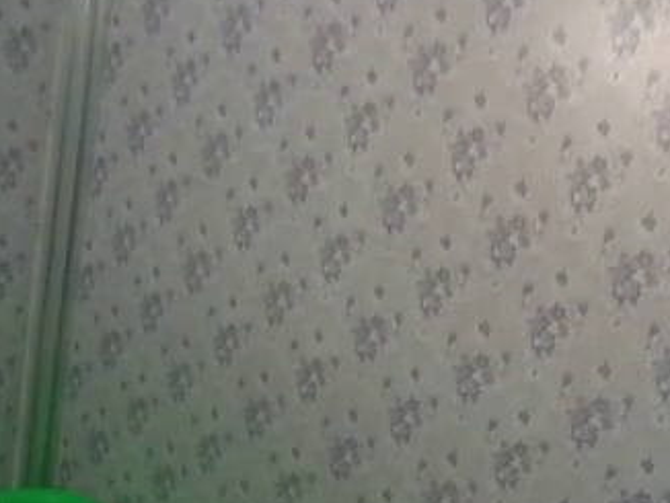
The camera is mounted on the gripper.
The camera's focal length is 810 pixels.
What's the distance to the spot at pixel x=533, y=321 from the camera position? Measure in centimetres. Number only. 68.5
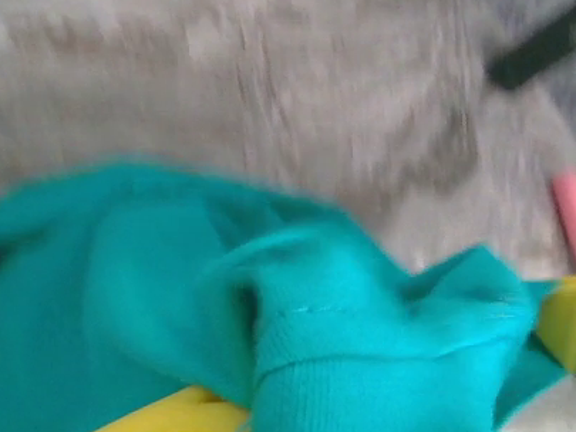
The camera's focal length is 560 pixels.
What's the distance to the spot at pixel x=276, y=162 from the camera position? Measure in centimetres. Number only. 39.8
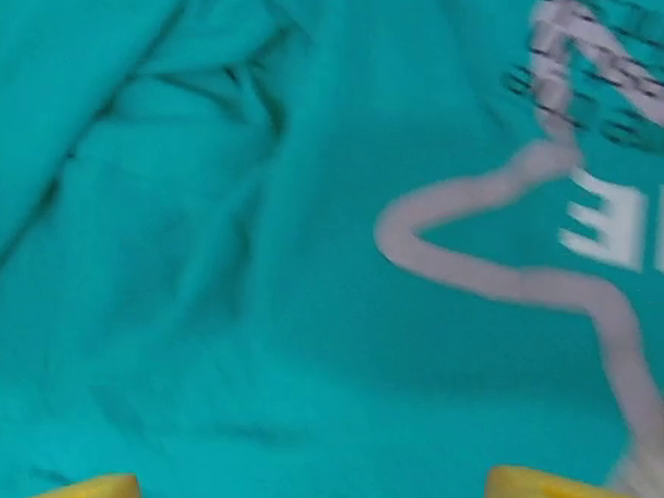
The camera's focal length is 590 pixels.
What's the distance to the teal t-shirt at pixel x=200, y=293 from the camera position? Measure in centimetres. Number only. 21.7
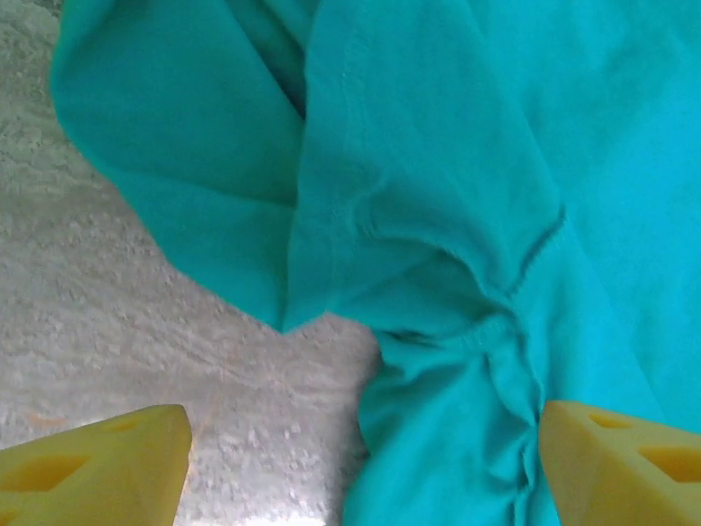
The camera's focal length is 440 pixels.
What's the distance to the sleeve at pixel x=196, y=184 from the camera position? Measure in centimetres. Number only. 12.5
